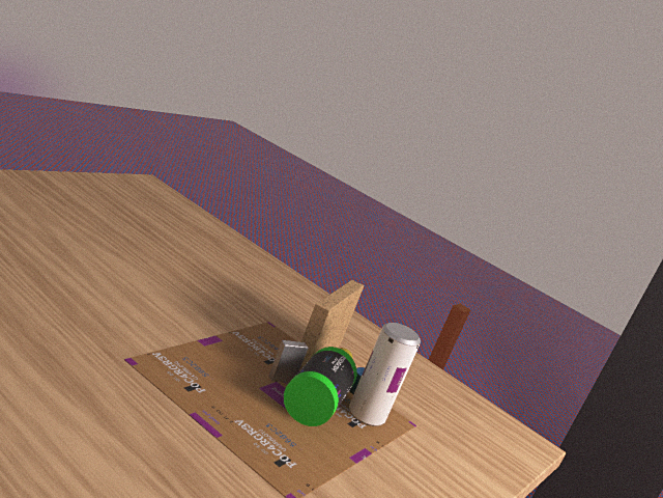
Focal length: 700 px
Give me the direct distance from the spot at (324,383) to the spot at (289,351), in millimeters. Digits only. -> 96
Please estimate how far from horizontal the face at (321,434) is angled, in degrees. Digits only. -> 0
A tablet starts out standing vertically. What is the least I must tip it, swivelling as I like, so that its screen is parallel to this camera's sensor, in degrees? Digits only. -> 18
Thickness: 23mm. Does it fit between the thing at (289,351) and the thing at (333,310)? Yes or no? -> no
